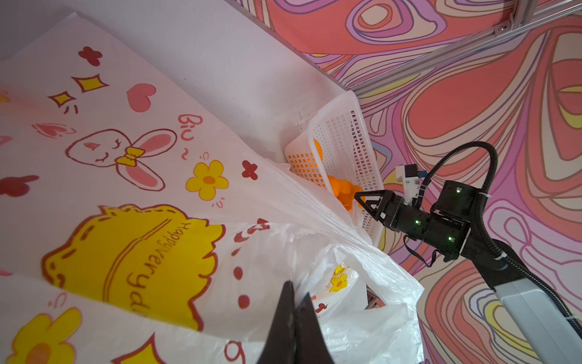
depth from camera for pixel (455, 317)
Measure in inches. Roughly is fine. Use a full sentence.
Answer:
The photo places pixel (455, 317) at a depth of 23 inches.
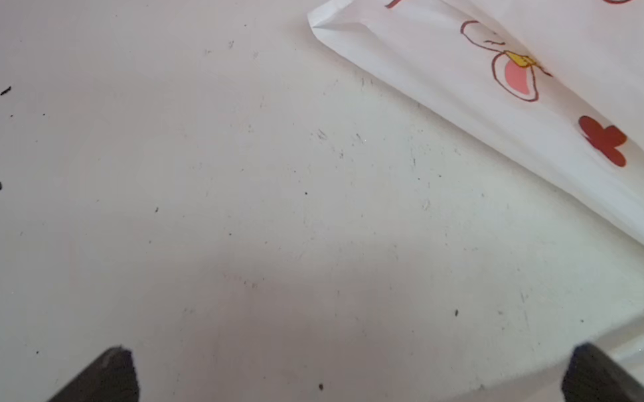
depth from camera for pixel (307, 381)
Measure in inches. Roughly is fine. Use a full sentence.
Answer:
The photo places pixel (307, 381) at a depth of 6 inches.
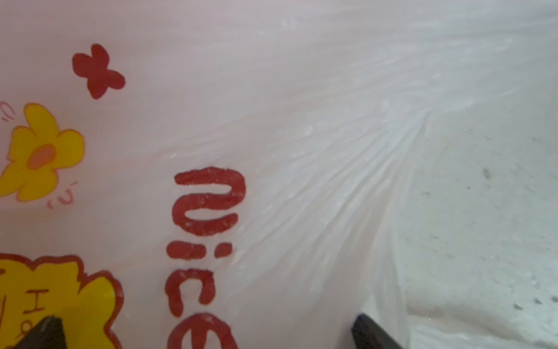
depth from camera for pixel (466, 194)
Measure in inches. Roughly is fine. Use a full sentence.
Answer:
The photo places pixel (466, 194) at a depth of 6 inches.
